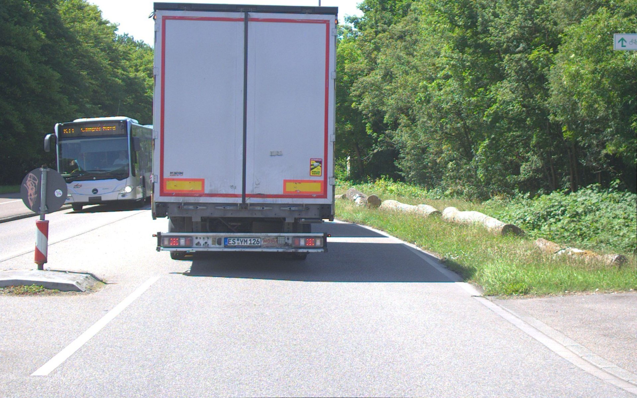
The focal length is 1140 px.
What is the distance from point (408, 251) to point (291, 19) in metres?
6.78

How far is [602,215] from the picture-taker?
2413 cm

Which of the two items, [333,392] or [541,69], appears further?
[541,69]

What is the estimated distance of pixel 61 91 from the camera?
2449 inches

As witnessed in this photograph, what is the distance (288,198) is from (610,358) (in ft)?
22.2

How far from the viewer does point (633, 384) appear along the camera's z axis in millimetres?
8422

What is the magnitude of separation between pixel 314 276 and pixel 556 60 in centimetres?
2030

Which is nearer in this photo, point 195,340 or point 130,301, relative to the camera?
point 195,340

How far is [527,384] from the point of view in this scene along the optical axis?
834cm

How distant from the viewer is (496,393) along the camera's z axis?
26.1 feet

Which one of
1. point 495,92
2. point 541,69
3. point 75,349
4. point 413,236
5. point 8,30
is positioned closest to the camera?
point 75,349

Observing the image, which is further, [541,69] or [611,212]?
[541,69]

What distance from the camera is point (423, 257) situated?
19.4 m

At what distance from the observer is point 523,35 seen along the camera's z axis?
35320mm

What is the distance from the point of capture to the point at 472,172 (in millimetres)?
40338

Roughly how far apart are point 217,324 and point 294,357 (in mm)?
1913

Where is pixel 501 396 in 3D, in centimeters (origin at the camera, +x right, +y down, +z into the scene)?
(128, 139, 786)

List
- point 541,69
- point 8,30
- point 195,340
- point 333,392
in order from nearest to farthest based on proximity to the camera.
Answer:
1. point 333,392
2. point 195,340
3. point 541,69
4. point 8,30

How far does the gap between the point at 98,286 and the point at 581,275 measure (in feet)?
19.6

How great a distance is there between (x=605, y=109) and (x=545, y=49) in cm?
837

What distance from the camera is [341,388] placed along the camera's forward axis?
8.04 m

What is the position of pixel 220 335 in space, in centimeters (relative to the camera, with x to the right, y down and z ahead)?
(-87, 127, 1031)

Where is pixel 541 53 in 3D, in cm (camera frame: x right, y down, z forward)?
(686, -426, 3457)
